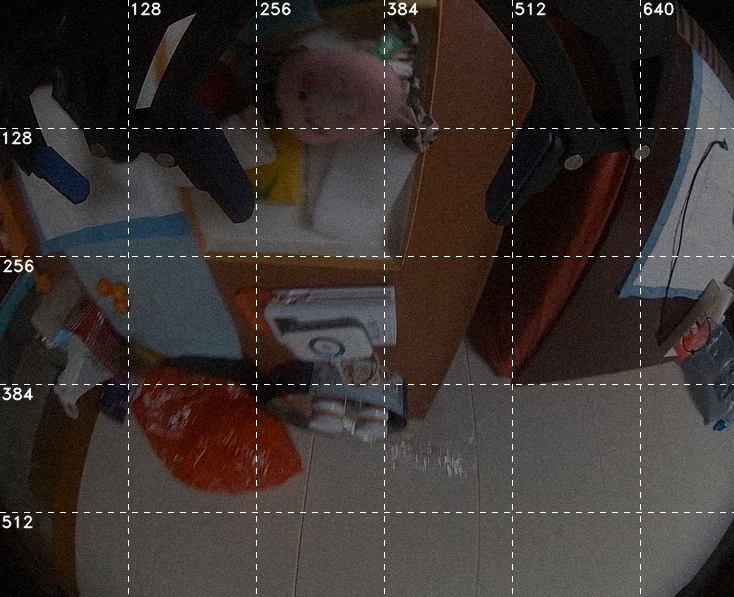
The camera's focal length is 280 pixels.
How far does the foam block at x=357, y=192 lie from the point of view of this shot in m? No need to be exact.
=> approximately 0.20 m
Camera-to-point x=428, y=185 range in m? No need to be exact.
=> approximately 0.23 m
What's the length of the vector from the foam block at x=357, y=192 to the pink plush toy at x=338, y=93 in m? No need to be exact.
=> approximately 0.08 m
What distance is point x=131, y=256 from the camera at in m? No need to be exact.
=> approximately 0.31 m
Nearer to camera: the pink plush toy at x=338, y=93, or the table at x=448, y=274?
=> the pink plush toy
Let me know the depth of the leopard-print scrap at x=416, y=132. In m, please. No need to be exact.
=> approximately 0.15 m
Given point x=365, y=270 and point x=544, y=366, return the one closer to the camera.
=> point x=365, y=270
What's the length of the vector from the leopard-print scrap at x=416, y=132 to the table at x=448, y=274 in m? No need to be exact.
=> approximately 0.17 m
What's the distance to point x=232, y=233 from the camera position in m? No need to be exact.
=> approximately 0.27 m
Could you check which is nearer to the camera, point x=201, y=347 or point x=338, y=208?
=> point x=338, y=208
